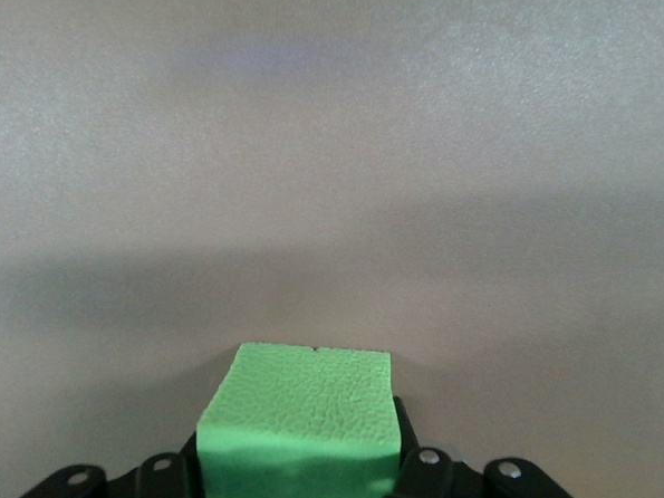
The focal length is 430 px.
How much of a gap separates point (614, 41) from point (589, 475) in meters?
0.169

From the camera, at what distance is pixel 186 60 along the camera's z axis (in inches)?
6.18

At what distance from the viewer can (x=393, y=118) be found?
0.157m

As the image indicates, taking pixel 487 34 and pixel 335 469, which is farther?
pixel 487 34

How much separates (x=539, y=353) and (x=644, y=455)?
0.064m

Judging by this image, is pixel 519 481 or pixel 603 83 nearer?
pixel 519 481

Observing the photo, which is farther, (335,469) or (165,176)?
(165,176)

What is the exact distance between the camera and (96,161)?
0.165m

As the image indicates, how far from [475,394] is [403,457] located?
0.220ft

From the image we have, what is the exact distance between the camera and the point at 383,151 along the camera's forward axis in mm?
159

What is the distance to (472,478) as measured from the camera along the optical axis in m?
0.110

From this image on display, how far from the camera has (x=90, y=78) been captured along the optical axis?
0.160m

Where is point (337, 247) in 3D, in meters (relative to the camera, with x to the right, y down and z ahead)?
(0.002, -0.001, 0.166)

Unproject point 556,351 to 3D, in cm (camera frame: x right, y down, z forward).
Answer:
(8.9, 4.0, 16.8)

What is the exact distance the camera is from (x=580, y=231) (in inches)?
6.30

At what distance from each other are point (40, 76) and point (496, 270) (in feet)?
0.608

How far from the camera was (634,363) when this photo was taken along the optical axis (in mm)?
167

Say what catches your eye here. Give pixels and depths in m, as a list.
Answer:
- green block [298,428]: 0.118 m
